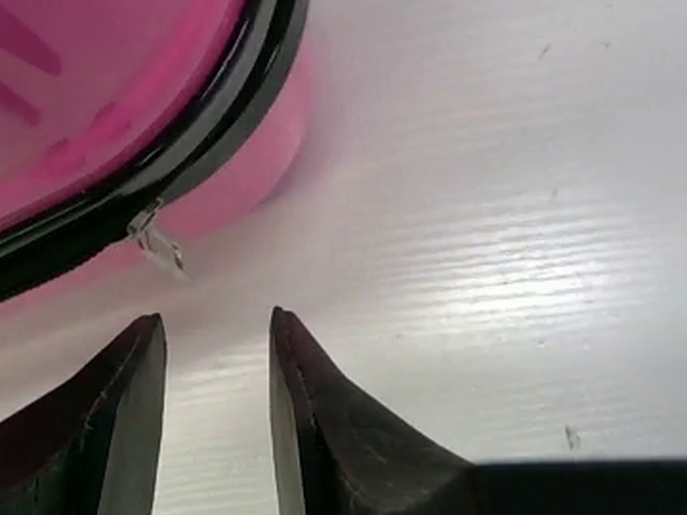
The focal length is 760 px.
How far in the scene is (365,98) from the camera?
268 mm

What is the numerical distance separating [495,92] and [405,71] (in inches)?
1.23

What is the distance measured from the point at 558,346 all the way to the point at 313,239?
8.6cm

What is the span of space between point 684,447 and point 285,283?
0.13 meters

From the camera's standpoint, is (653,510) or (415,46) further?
(415,46)

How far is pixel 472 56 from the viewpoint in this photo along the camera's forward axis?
26.7cm

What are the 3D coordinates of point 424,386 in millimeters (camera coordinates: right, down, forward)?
(26, 42, 254)

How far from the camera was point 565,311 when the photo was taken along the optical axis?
25.2 centimetres

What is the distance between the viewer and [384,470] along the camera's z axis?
75 millimetres

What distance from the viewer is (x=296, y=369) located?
0.11 m

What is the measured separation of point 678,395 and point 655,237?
4.9cm

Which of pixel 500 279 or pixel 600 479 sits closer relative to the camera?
pixel 600 479

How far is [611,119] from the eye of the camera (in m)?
0.26

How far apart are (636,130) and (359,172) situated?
9.0 cm

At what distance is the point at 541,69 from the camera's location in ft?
0.86

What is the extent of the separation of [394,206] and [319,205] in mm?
26

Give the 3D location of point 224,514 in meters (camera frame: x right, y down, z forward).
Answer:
(-0.041, 0.087, 0.255)

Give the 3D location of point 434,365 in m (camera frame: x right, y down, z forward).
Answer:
(0.029, 0.035, 0.254)

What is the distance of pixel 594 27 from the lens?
0.26 m

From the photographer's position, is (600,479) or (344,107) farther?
(344,107)

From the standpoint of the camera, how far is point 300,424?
0.09 meters
